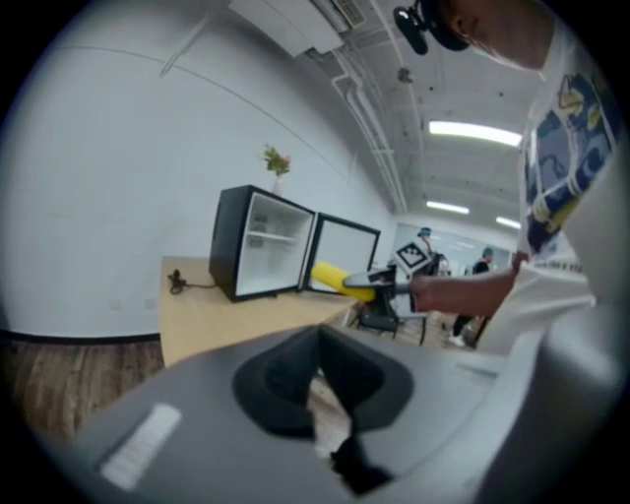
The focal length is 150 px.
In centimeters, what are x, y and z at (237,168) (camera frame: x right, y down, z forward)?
(-64.7, -69.2, 105.1)

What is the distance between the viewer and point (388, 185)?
3379 millimetres

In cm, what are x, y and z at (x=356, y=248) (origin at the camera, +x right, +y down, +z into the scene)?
(24.2, -2.2, 86.4)

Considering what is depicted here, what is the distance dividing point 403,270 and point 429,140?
12.278 ft

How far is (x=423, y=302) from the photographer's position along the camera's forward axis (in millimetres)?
248

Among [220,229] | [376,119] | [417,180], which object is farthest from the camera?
[417,180]

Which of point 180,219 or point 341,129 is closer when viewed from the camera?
point 180,219

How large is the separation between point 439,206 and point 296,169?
4.773 meters

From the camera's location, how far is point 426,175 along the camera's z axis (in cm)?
346.8

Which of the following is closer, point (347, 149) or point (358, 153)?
point (347, 149)

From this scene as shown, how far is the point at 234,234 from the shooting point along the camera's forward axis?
1.746 feet

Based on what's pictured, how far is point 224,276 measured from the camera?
585 mm

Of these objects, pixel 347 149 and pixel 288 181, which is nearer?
pixel 288 181

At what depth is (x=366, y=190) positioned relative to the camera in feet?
9.960

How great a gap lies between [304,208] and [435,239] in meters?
5.297

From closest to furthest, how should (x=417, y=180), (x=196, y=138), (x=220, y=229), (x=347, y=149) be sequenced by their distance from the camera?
1. (x=220, y=229)
2. (x=196, y=138)
3. (x=347, y=149)
4. (x=417, y=180)

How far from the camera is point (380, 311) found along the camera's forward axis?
0.995 ft

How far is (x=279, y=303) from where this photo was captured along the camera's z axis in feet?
2.254

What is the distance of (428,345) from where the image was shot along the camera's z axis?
174.3cm

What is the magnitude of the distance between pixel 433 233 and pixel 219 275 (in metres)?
5.725

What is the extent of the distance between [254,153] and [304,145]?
0.681 metres

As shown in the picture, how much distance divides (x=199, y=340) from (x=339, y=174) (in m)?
2.449

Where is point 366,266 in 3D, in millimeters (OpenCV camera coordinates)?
(315, 88, 895)
